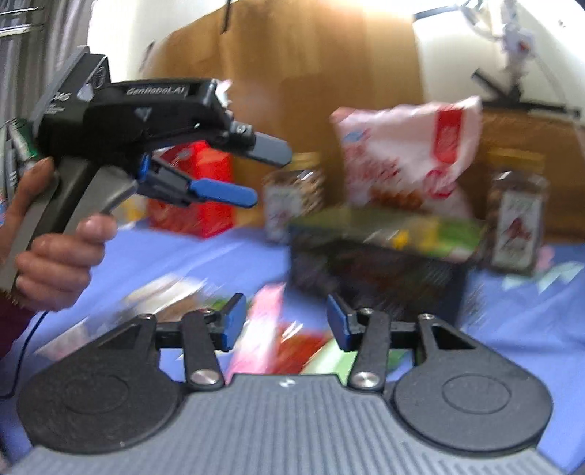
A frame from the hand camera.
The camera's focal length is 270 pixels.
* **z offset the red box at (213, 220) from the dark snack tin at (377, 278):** 12 inches
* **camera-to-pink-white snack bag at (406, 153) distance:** 14 inches
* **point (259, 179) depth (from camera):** 22 inches
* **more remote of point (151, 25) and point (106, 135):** point (151, 25)
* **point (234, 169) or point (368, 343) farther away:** point (234, 169)
